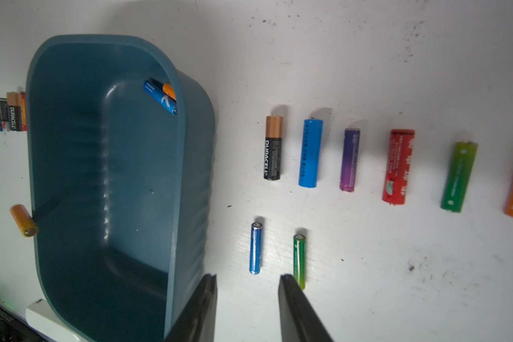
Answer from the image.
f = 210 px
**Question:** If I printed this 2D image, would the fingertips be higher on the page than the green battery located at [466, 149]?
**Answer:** no

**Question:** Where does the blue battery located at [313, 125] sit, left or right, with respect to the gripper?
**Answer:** right

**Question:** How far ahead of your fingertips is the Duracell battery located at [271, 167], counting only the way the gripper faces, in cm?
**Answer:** about 8.6 cm

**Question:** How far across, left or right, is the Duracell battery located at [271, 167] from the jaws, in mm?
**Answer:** 23 mm to the right

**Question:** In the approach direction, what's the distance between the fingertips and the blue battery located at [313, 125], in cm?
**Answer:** about 8.7 cm

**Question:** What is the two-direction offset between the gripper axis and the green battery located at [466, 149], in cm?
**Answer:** 13.8 cm to the right, 4.0 cm up

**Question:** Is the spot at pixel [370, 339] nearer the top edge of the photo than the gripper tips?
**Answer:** no

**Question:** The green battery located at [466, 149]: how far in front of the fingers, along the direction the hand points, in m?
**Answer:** about 0.058 m

